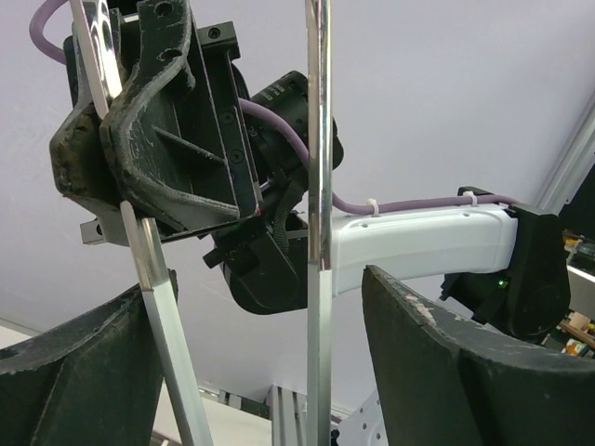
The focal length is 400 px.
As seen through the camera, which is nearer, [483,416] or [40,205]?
[483,416]

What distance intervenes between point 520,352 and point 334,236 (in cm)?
22.7

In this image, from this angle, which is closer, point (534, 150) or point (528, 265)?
point (528, 265)

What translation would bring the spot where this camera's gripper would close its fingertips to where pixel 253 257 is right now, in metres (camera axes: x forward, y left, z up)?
(0.107, 0.018, -0.003)

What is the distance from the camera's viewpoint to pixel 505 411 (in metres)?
0.060

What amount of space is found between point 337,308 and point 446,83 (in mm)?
413

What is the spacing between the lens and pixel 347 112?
63.8cm

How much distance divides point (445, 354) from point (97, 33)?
115 mm

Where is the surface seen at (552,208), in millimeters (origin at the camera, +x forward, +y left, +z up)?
(696, -427, 24)

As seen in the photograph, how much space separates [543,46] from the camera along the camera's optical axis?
0.648m

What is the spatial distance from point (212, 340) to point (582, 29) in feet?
2.593

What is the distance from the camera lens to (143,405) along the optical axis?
0.105 m

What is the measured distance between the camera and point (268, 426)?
2.060ft

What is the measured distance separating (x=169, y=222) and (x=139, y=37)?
0.279ft

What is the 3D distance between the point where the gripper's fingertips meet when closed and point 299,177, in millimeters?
130

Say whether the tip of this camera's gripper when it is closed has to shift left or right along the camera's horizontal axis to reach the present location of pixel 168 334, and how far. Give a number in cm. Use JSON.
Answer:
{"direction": "left", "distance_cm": 2.4}

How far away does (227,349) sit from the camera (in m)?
0.720

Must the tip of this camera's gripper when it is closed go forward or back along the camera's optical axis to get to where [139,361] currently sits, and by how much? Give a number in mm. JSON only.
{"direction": "back", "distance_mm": 47}

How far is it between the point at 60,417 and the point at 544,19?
79.2 cm

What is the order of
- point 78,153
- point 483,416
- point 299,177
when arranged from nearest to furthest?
point 483,416 → point 78,153 → point 299,177

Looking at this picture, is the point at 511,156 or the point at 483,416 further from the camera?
the point at 511,156

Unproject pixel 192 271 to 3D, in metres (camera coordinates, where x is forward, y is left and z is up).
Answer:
(0.682, 0.181, -0.084)

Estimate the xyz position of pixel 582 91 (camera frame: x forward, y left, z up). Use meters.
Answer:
(0.671, -0.458, 0.212)

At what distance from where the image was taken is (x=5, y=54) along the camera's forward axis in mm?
584

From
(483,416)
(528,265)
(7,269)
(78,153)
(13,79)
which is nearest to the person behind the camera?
(483,416)

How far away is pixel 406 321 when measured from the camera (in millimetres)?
100

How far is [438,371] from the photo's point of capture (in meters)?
0.082
